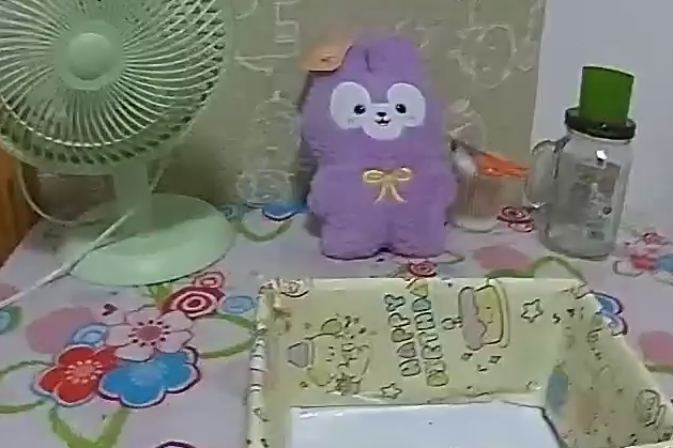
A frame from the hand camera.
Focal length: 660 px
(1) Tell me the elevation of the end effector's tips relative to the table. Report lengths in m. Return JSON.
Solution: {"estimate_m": 0.183}
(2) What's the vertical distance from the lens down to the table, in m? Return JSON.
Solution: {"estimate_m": 0.279}
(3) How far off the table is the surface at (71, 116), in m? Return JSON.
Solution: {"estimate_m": 0.164}
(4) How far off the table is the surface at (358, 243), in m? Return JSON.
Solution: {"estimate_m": 0.016}
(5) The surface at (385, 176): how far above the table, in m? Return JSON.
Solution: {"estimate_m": 0.076}
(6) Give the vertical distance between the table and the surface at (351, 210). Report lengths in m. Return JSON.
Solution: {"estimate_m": 0.047}
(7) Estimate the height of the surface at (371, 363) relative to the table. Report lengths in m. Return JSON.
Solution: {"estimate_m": 0.048}
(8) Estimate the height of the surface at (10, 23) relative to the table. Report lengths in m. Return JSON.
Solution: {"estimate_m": 0.239}
